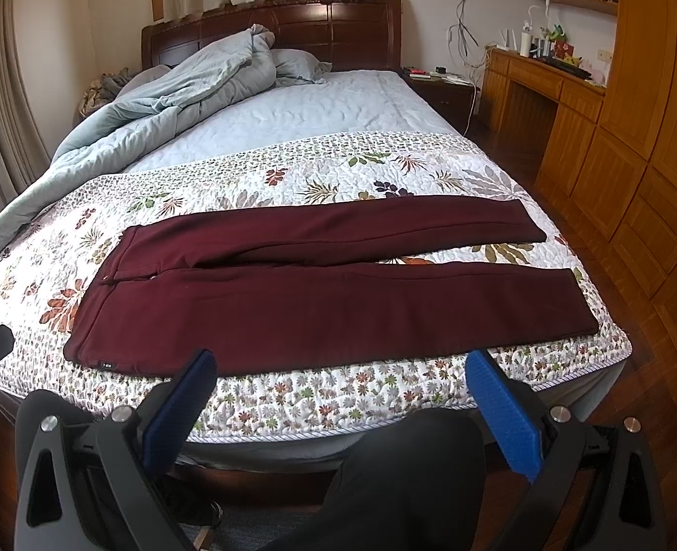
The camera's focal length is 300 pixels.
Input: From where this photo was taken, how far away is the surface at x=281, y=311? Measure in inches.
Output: ~14.7 inches
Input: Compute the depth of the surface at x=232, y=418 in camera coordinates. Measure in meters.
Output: ~0.305 meters
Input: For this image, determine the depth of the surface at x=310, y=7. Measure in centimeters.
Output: ~129.9 centimeters
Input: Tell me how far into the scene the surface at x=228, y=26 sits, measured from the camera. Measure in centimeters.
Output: ~133.8 centimeters
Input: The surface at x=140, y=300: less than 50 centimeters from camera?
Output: yes
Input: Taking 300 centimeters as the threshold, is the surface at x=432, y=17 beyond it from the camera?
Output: no
